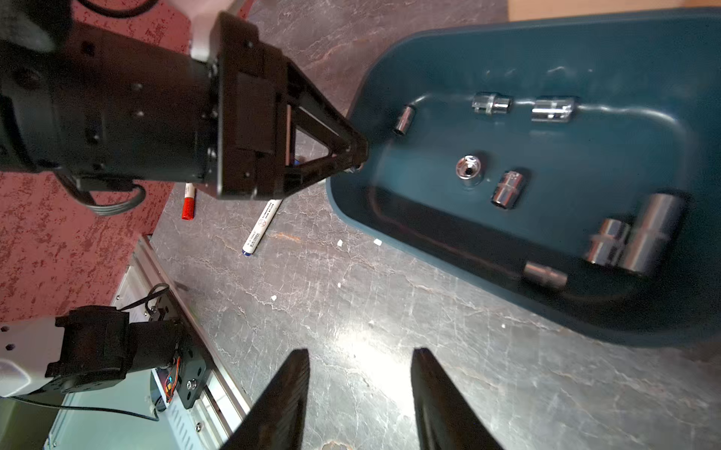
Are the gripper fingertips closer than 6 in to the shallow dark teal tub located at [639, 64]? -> no
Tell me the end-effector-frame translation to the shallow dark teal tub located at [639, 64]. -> 6.9 in right; 3.9 in up; 4.7 in forward
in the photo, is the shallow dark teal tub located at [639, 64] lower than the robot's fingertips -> no
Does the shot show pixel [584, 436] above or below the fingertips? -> below
